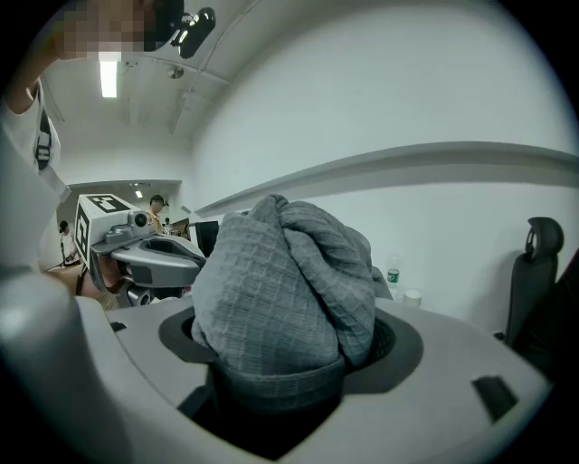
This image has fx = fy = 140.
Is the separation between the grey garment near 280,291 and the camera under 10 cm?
Yep.
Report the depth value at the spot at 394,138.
44.6 cm.
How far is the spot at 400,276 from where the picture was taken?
61.3 cm.
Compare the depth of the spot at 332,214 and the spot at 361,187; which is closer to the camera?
The spot at 361,187.
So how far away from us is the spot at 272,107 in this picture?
86.1 cm.
